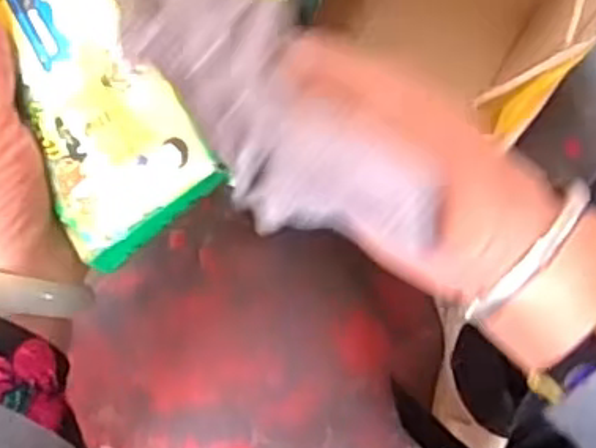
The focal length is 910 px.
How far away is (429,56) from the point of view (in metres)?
0.882

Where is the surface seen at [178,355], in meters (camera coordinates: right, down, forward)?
(-0.107, 0.117, 0.812)

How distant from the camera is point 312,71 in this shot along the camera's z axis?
0.300m

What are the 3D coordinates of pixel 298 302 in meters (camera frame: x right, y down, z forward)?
(-0.001, 0.069, 0.820)

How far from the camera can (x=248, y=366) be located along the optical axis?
2.672ft

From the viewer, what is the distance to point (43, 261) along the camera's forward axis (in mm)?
345

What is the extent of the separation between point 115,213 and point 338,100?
0.314 feet

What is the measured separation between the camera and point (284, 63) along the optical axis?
296 mm

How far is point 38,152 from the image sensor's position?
1.106 ft

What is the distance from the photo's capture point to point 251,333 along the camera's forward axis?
2.681ft

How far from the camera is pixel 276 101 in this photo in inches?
11.70

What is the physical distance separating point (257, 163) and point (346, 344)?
1.712ft

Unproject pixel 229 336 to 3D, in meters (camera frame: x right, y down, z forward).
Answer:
(-0.063, 0.100, 0.816)

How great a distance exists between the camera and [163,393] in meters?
0.806
